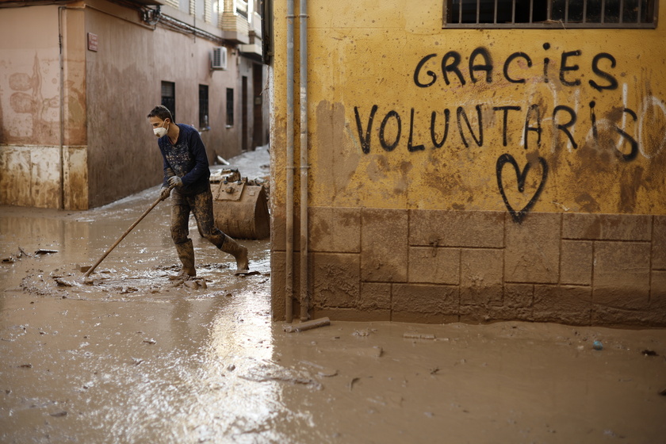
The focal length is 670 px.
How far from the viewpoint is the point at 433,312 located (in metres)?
5.29

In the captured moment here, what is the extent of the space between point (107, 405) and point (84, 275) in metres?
3.33

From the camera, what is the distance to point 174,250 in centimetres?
830

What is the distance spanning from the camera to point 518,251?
5.16 metres

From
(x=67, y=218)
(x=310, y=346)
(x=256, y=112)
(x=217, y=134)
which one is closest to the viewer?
(x=310, y=346)

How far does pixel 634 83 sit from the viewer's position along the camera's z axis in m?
5.00

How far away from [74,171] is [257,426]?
9.57m

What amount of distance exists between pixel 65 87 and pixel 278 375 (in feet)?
30.4

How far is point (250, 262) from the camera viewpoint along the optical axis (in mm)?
7660

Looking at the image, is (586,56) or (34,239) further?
(34,239)

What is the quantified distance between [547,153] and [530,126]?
0.80ft

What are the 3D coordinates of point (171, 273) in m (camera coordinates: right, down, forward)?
(-1.69, 0.54, 7.06)

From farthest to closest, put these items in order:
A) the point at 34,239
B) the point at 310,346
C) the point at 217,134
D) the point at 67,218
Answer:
the point at 217,134 > the point at 67,218 > the point at 34,239 > the point at 310,346

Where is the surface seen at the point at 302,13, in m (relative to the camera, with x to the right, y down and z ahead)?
(-0.23, -1.55, 5.03)

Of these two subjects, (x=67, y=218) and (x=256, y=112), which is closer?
(x=67, y=218)

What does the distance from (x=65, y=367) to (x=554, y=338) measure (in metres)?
3.44

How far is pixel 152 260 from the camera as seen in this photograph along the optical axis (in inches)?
303

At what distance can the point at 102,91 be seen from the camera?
12477mm

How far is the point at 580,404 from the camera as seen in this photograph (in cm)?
388

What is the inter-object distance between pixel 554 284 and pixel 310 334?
6.27 ft

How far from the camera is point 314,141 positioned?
5.21 m

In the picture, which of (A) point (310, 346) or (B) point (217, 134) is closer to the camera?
(A) point (310, 346)

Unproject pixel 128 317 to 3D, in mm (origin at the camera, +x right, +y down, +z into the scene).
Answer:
(-1655, 775, 5457)
